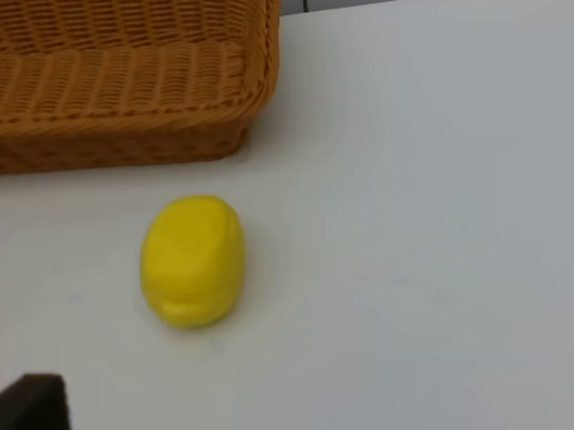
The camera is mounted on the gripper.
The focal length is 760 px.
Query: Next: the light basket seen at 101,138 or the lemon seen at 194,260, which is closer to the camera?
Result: The nearer one is the lemon.
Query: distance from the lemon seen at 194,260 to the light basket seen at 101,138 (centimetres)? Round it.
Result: Around 15 cm.
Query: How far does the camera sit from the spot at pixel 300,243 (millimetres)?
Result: About 495 mm from the camera.
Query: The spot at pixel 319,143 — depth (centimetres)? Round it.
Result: That's 56 cm.
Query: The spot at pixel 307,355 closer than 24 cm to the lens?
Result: No.
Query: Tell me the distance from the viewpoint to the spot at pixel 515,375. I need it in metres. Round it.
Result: Somewhere near 0.41 m.
